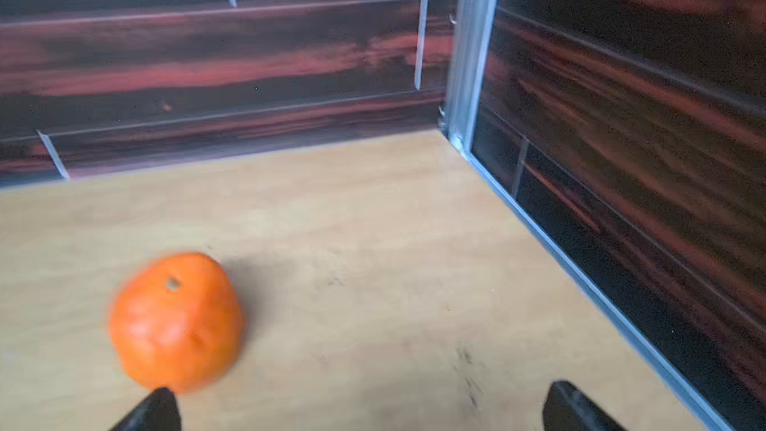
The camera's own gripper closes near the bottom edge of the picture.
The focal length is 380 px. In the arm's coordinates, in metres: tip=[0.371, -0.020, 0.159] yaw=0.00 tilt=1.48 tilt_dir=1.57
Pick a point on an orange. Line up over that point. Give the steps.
Orange: at (174, 319)
Spot straight below the gripper: below the image
Gap right in the image ≈ -0.104 m
Gap up in the image ≈ 0.088 m
Image right, in the arm's axes = (cos(yaw), sin(yaw)) = (cos(0.00), sin(0.00)) = (1.000, 0.000)
Image up, in the arm's axes = (-sin(yaw), cos(yaw)) = (0.000, 1.000)
Move = gap right * image right + gap up * image up = -0.104 * (1.000, 0.000) + 0.088 * (0.000, 1.000) = (-0.104, 0.088) m
New position = tip + move = (0.371, -0.020) + (-0.104, 0.088) = (0.267, 0.068) m
Length of the move = sqrt((-0.104)^2 + 0.088^2) = 0.136 m
Already lined up (within 0.02 m)? 0.136 >= 0.02, so no
